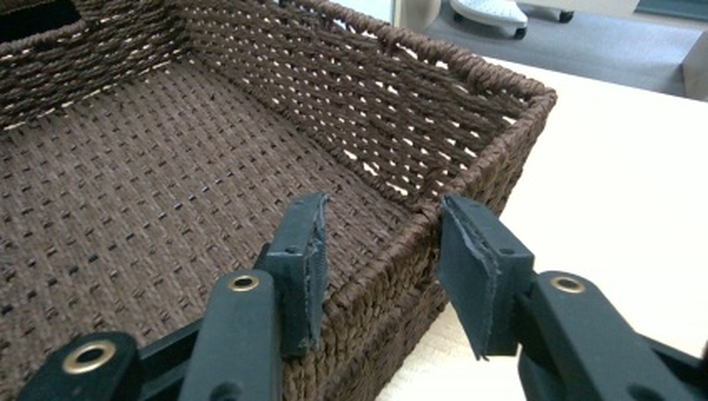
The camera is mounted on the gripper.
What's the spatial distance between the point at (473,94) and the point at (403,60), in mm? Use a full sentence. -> The vector from the point at (473,94) to the point at (403,60) has a length of 47 mm.
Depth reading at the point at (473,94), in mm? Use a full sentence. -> From the lens, the point at (473,94) is about 189 mm away.
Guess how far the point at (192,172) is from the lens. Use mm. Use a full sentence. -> From the lens, the point at (192,172) is about 269 mm away.
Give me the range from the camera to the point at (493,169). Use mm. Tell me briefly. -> The point at (493,169) sits 135 mm from the camera.
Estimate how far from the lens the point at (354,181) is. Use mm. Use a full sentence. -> The distance between the lens and the point at (354,181) is 275 mm.
